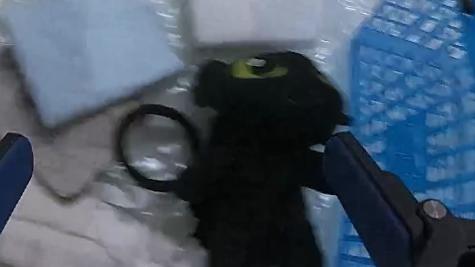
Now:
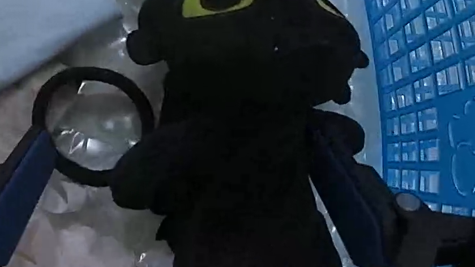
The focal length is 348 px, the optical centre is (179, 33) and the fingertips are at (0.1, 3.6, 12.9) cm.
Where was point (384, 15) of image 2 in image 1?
[365, 87]
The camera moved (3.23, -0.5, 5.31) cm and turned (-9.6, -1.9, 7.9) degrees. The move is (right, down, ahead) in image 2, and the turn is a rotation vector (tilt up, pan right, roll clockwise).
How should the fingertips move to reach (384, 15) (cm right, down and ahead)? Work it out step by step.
Match in image 1: (365, 87)
Lens distortion: too large to triangulate
Estimated depth ≈ 14.0 cm
Right of the camera ≈ 9.4 cm
Down from the camera ≈ -0.8 cm
Offset = (right, down, depth) − fingertips = (9.4, -0.8, 14.0) − (0.1, 3.6, 12.9) = (9.3, -4.4, 1.1) cm
Between the fingers? no
